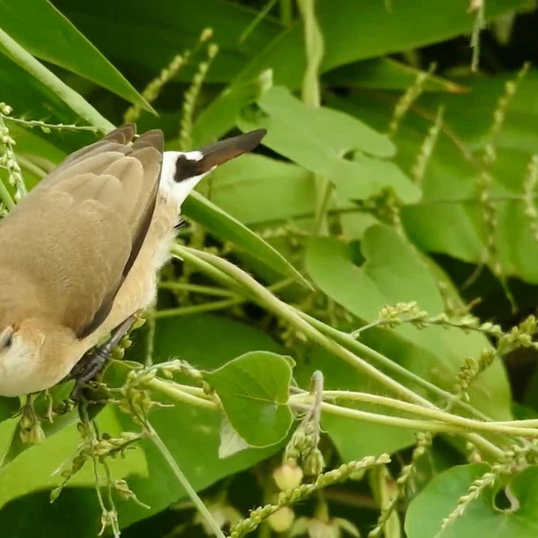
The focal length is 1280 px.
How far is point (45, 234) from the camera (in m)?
0.323
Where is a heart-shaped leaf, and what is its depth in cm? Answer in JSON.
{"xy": [399, 342], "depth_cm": 39.2}
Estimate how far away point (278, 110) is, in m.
0.399
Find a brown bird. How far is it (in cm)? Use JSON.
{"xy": [74, 261], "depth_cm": 32.5}
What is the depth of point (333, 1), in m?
0.463
